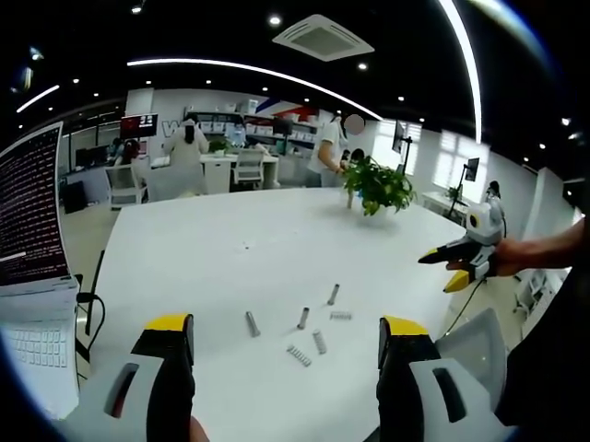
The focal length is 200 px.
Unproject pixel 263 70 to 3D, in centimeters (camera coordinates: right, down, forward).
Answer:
(-58.0, -342.5, 311.2)

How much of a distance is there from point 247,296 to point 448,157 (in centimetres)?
609.7

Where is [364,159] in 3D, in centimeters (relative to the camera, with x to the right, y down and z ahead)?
(38.1, -36.0, 90.2)

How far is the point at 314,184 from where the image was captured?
1740 millimetres

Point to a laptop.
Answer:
[36, 303]

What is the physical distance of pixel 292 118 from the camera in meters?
5.49

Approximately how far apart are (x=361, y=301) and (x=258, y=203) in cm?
73.8

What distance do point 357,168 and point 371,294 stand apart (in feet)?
2.10

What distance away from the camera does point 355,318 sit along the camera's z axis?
0.40 m

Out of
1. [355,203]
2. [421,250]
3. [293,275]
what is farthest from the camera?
[355,203]

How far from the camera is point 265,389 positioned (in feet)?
0.76

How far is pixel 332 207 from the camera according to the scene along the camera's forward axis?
1128mm

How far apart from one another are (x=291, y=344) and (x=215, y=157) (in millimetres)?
3325

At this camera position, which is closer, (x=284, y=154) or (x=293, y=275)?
(x=293, y=275)

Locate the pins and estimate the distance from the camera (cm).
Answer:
(303, 317), 34.7 cm

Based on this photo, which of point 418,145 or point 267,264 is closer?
point 267,264

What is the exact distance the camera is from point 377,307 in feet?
1.43

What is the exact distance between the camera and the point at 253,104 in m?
5.02

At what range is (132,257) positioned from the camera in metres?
0.45
